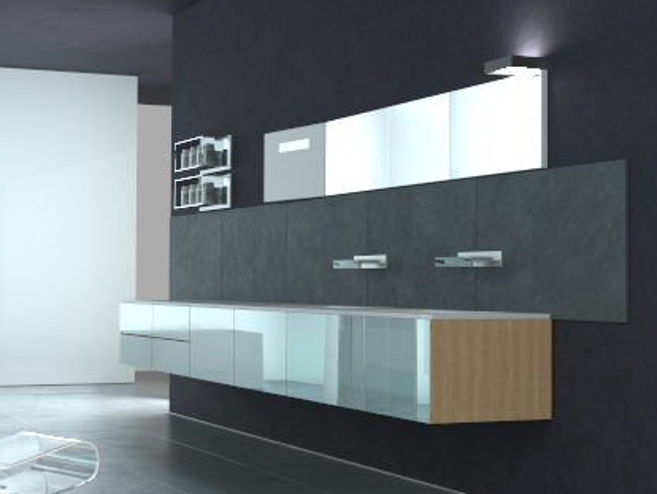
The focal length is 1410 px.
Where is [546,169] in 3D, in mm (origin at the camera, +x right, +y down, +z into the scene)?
(1168, -417, 7571)

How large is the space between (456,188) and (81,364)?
9416 mm

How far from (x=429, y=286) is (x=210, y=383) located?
13.4 feet

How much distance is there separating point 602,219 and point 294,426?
4164 mm

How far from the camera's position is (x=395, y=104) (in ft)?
30.2

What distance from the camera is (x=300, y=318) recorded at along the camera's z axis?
8.71 metres

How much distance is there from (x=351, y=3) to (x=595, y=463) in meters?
4.04

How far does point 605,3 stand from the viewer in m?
7.14

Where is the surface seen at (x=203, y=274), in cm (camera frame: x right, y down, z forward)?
(-111, 24, 1246)

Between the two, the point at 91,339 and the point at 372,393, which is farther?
the point at 91,339

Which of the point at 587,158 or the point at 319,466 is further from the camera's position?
the point at 319,466

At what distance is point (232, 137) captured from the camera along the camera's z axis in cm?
1193

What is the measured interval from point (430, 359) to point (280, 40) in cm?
447

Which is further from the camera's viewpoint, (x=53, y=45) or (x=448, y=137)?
(x=53, y=45)

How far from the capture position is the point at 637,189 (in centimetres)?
689

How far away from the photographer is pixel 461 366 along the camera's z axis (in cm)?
729

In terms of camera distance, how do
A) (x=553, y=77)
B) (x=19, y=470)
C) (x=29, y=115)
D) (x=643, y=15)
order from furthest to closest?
(x=29, y=115)
(x=19, y=470)
(x=553, y=77)
(x=643, y=15)

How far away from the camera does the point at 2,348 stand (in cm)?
1650

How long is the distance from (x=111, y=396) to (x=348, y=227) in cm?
626

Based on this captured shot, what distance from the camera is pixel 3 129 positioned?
16564 millimetres

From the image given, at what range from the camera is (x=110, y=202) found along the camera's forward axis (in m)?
17.1

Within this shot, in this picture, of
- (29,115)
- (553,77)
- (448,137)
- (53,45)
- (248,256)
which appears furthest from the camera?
(29,115)

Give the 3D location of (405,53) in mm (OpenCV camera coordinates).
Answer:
(496, -1251, 9096)
